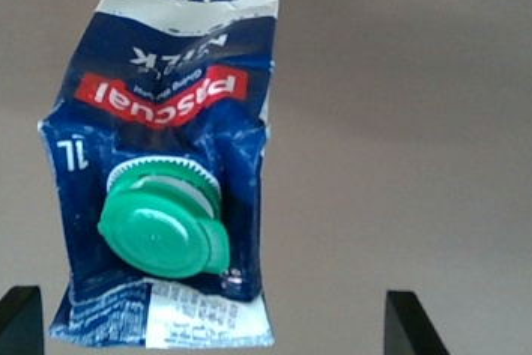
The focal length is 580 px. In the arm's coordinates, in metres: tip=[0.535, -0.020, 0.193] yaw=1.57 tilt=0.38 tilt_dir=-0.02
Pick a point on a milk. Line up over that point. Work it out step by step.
Milk: pixel (167, 160)
Where the gripper would land: (219, 304)
Error right in the picture ≈ -0.012 m
Error up in the picture ≈ 0.045 m
Picture right, in the arm's axes = (cos(yaw), sin(yaw)) = (cos(1.57), sin(1.57)) = (0.001, 1.000)
Picture up, in the arm's axes = (-sin(yaw), cos(yaw)) = (-1.000, 0.001)
Move = error right × picture right + error up × picture up = -0.012 × (0.001, 1.000) + 0.045 × (-1.000, 0.001) = (-0.045, -0.012) m
Goal = tip + move = (0.535, -0.020) + (-0.045, -0.012) = (0.490, -0.032) m
Length of the move = √((-0.045)² + (-0.012)²) = 0.047 m
Lined up already (within 0.02 m)? 0.047 ≥ 0.02, so no
